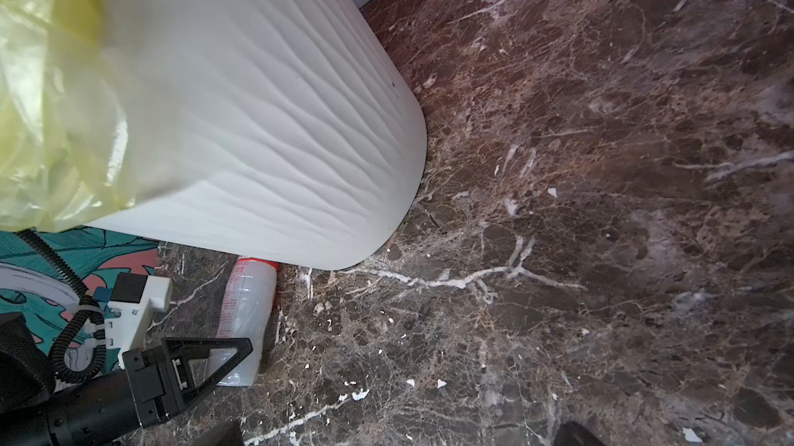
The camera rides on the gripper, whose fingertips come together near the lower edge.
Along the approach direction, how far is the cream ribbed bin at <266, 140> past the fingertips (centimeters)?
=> 12.5cm
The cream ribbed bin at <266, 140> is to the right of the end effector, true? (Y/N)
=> N
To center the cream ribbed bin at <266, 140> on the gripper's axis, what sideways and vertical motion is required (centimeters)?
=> left: 7.5cm, up: 6.4cm
